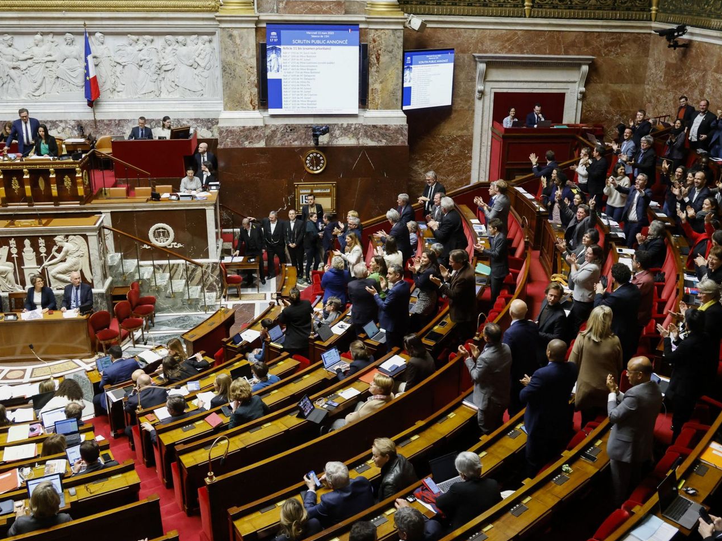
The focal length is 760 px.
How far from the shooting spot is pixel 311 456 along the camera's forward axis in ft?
21.4

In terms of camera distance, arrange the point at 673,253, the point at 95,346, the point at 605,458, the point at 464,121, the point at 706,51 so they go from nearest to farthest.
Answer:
the point at 605,458 → the point at 673,253 → the point at 95,346 → the point at 706,51 → the point at 464,121

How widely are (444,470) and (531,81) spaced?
1270cm

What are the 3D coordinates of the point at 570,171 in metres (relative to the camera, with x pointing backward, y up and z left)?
(-13.18, 1.73, -3.67)

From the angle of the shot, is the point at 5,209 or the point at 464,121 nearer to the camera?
the point at 5,209

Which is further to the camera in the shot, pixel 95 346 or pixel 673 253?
pixel 95 346

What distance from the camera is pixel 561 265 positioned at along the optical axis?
8.99 m

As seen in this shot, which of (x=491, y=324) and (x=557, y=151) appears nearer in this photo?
(x=491, y=324)

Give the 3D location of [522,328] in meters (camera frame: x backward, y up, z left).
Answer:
(-6.38, -0.49, -1.36)

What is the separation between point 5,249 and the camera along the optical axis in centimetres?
1199

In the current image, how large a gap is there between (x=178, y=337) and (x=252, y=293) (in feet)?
11.1

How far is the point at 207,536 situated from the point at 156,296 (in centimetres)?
700

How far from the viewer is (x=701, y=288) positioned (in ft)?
19.6

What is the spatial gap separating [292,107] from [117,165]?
11.4 feet

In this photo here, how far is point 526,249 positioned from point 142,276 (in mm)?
6657

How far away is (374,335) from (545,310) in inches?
96.6

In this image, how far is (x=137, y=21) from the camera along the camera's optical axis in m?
15.1

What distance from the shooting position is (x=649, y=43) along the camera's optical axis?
16.2 meters

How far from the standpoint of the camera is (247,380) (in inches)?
308

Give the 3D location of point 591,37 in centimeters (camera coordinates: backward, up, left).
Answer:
(-1610, 502, -496)

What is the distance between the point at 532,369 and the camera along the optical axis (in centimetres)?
655

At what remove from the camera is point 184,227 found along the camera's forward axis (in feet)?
43.7

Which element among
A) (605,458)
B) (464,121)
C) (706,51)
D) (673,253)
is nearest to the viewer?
(605,458)
